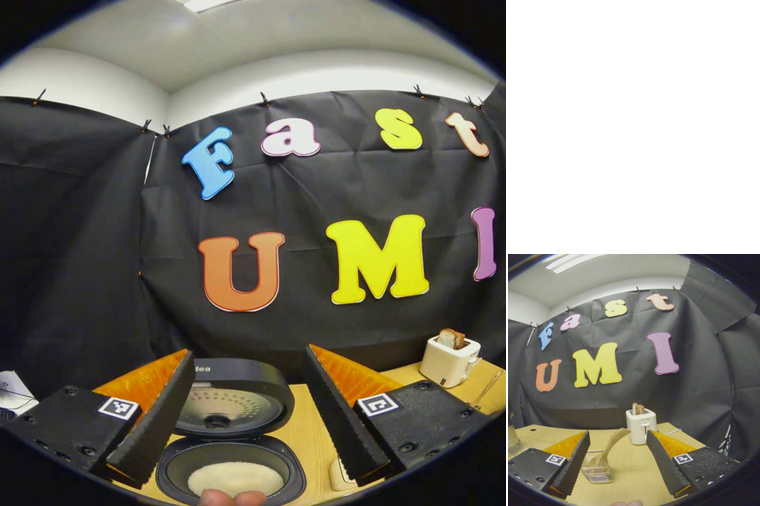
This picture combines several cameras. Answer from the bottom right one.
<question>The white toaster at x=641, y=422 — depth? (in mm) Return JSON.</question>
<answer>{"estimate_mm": 462}</answer>
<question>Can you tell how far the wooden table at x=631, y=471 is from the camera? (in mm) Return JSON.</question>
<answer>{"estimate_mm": 249}</answer>
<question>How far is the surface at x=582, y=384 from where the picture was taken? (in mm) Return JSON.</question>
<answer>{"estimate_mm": 738}</answer>
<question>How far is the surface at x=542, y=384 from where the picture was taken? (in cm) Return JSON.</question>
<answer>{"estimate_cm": 77.1}</answer>
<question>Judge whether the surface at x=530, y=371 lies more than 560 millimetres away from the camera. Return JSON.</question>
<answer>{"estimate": true}</answer>
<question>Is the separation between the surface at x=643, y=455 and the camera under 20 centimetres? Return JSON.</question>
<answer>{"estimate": false}</answer>
